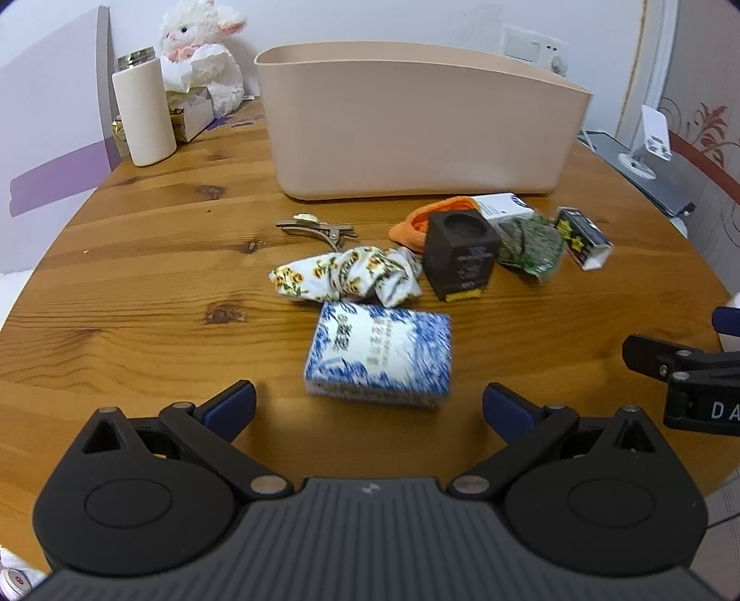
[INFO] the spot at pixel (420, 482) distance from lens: 61 mm
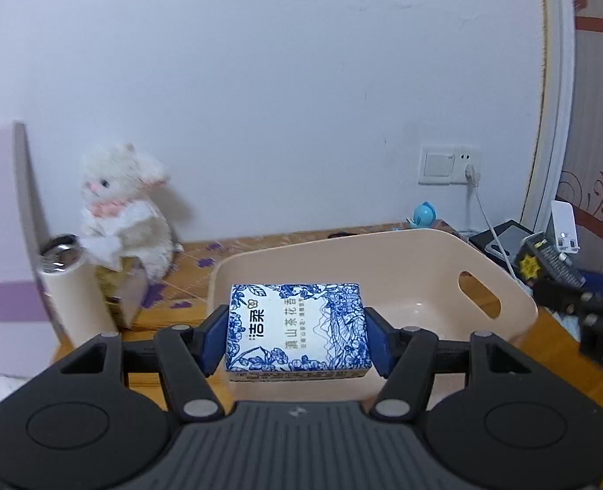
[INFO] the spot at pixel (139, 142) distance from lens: 493 mm
